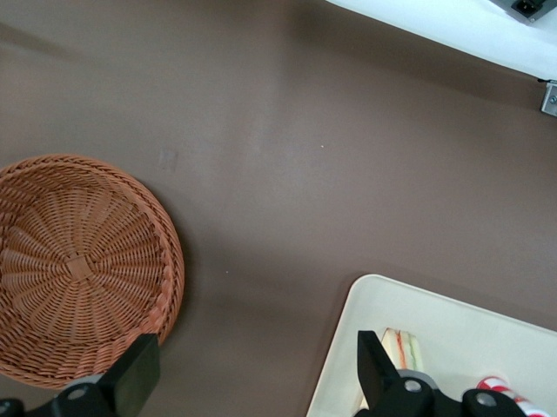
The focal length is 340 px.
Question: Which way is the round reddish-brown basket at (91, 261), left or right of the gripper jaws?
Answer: left

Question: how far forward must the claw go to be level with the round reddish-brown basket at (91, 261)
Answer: 11.6 inches

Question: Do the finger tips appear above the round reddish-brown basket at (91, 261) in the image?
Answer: no

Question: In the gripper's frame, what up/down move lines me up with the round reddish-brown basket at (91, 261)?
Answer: 2.5 inches down

